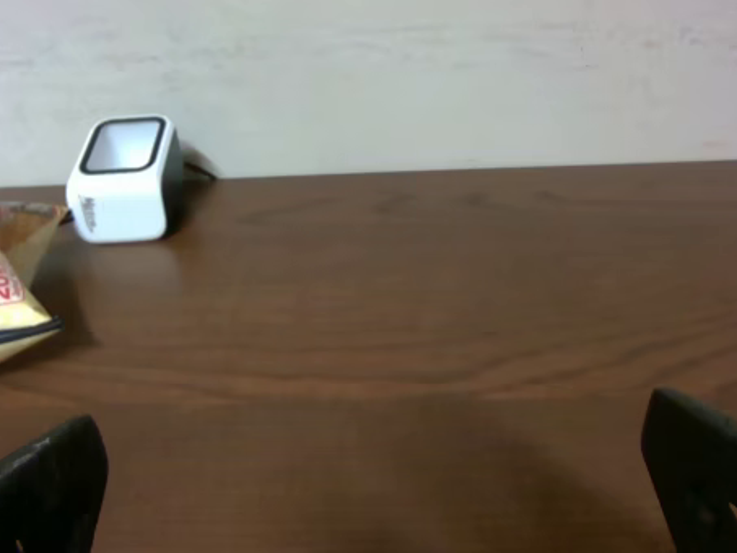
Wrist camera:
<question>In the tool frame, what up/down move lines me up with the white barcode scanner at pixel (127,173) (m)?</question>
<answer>You'd move 0.057 metres down.</answer>
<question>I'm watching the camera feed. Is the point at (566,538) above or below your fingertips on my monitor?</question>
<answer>In the picture, the point at (566,538) is below the fingertips.</answer>
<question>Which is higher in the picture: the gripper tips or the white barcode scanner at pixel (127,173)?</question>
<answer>The white barcode scanner at pixel (127,173) is higher in the picture.</answer>
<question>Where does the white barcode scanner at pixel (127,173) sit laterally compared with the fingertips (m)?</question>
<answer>Looks like 0.213 metres left.</answer>
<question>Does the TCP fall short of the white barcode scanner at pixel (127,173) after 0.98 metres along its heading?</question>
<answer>no</answer>
